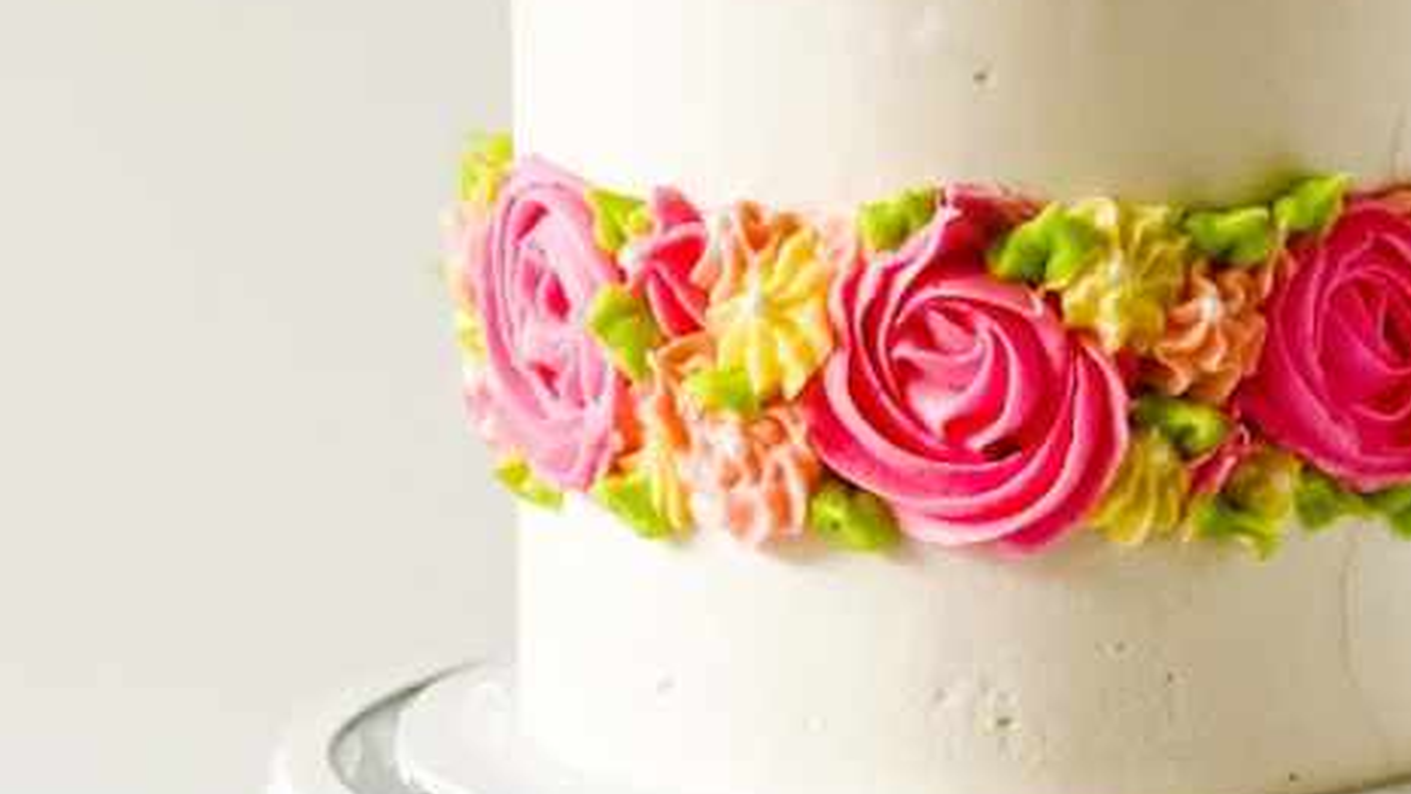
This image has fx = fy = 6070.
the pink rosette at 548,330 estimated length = 6.0 cm
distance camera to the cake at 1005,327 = 102.2 cm
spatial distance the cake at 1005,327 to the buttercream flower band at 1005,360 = 0.6 cm
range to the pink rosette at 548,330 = 106.8 cm
